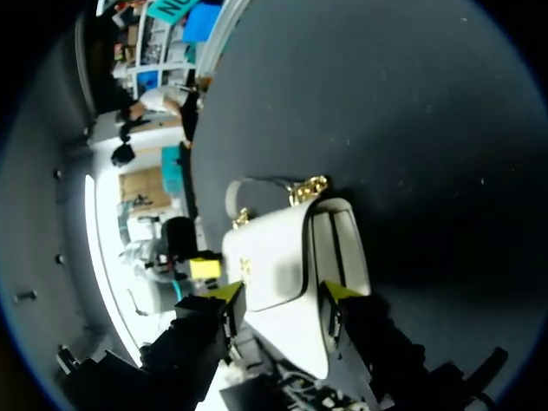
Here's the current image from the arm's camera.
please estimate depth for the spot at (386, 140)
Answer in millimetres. about 95 millimetres
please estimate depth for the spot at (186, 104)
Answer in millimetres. about 1567 millimetres
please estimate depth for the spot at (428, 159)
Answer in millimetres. about 73 millimetres
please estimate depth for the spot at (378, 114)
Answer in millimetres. about 94 millimetres
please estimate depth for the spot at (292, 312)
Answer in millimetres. about 116 millimetres
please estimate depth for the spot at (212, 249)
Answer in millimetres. about 615 millimetres
